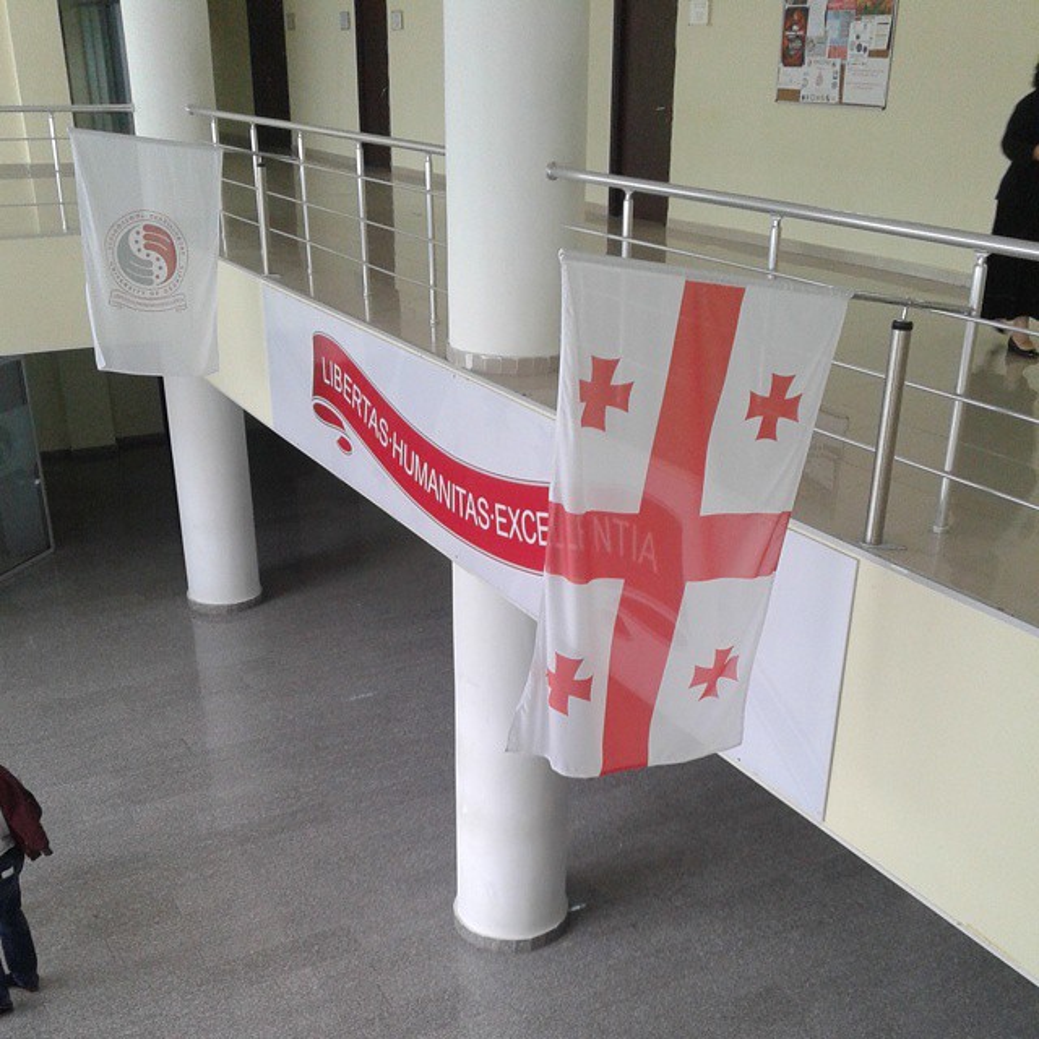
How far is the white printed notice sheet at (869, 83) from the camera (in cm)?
553.1
